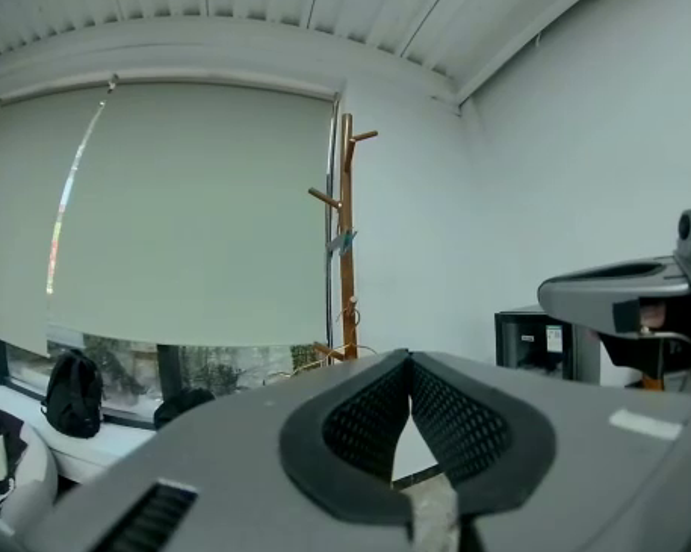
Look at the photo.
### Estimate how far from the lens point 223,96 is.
117.8 centimeters

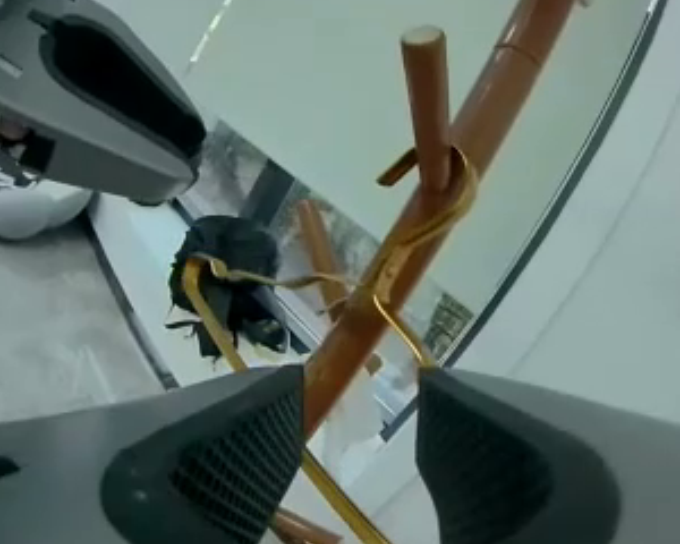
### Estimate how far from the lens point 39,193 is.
122.6 centimeters

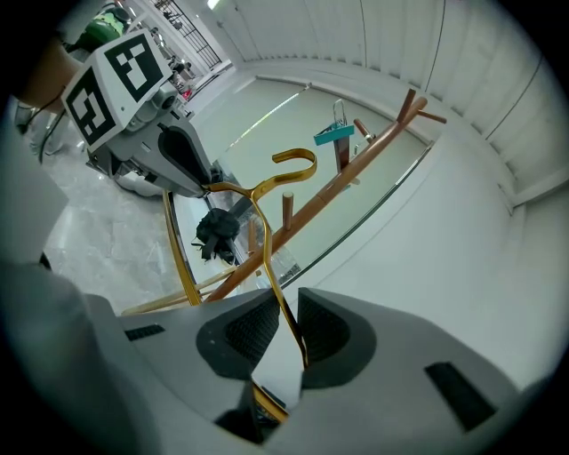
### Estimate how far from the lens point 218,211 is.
106.6 centimeters

